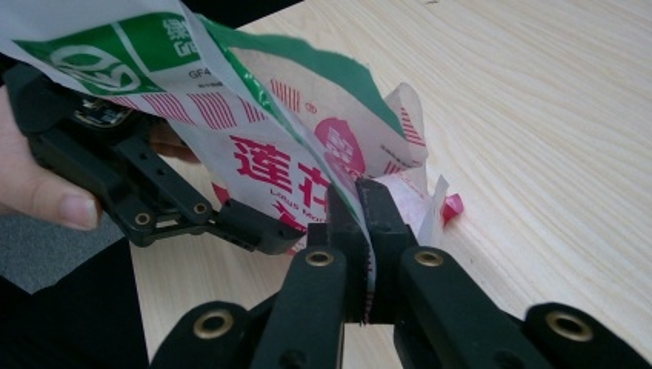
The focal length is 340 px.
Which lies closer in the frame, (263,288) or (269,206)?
(269,206)

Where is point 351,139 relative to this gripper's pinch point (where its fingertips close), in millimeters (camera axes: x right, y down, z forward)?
(2, -25, 25)

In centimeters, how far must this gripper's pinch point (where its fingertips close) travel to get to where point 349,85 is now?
4.7

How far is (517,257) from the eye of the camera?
21.2cm

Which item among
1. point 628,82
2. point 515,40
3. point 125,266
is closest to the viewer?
point 628,82

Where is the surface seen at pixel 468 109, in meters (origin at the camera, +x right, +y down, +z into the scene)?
(0.122, -0.064, 0.286)

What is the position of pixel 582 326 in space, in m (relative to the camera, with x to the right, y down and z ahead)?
(0.043, 0.024, 0.055)

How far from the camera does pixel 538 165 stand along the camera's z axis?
0.810 ft

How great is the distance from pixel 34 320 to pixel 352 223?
0.38 metres

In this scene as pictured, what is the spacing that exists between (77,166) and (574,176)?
298mm

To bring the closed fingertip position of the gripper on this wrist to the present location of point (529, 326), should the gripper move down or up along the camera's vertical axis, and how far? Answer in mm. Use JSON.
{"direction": "down", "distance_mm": 18}

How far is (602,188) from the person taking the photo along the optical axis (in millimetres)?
230

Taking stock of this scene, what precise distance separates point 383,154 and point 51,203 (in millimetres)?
142

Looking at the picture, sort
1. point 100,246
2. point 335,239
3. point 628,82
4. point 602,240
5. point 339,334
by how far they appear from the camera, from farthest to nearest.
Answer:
point 100,246 → point 628,82 → point 602,240 → point 335,239 → point 339,334

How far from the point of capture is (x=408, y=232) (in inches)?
3.15

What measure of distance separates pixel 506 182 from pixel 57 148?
10.37 inches

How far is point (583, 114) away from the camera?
0.27 m

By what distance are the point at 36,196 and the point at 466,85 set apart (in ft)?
1.03

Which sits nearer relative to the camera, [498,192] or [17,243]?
[498,192]

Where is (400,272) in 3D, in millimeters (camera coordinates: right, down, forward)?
(16, 19, 72)

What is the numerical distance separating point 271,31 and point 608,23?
1.147ft

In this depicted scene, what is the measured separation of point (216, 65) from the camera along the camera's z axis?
0.265 feet

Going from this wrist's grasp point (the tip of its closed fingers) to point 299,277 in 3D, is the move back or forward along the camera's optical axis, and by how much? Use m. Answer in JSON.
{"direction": "back", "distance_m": 0.046}

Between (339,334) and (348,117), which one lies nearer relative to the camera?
(339,334)

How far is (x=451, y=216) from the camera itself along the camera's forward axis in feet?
0.76

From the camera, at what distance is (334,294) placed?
6.1 cm

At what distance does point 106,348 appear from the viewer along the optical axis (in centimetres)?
30.6
